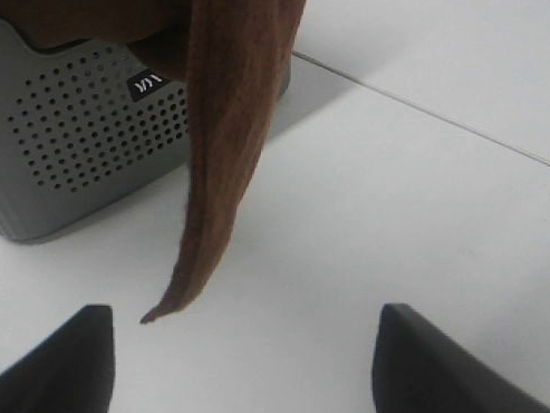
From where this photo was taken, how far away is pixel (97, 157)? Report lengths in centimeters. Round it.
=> Depth: 36 cm.
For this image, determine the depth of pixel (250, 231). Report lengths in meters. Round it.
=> About 0.38 m from the camera.
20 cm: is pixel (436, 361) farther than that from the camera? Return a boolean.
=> false
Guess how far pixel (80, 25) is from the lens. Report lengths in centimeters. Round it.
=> The camera is 27 cm from pixel (80, 25).
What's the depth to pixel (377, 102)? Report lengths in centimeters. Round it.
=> I'd say 45 cm.
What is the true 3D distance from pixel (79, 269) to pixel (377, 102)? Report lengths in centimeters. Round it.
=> About 26 cm apart.
